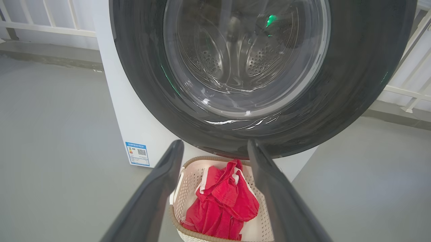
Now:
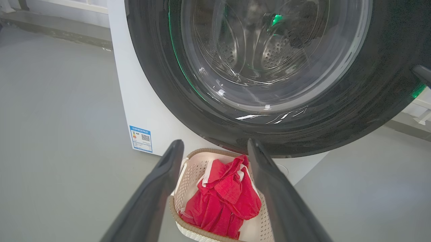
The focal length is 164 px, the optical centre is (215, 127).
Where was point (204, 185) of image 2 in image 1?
[201, 191]
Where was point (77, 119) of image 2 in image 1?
[73, 141]
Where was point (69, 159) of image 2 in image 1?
[68, 180]
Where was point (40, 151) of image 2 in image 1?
[39, 174]
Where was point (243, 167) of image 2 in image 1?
[238, 170]
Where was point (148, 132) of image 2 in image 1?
[144, 146]
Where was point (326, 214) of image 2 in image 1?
[324, 209]
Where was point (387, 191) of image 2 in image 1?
[382, 181]
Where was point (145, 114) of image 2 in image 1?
[139, 129]
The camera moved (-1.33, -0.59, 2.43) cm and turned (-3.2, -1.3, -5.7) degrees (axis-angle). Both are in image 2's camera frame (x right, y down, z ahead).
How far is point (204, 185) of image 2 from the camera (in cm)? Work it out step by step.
In image 1: (201, 191)
Lens distortion: small
Corrected for the turn = (201, 191) rotated by (3.2, 1.3, 5.7) degrees = (199, 179)
Parallax in y = 179 - 185 = -6 px, too small to triangulate
Depth by eye ≈ 45.1 cm
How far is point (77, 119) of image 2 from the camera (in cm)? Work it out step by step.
In image 1: (73, 141)
Lens distortion: small
Corrected for the turn = (73, 141) rotated by (3.2, 1.3, 5.7) degrees = (79, 118)
Parallax in x = 79 - 77 = 2 px, too small to triangulate
Depth by eye ≈ 59.2 cm
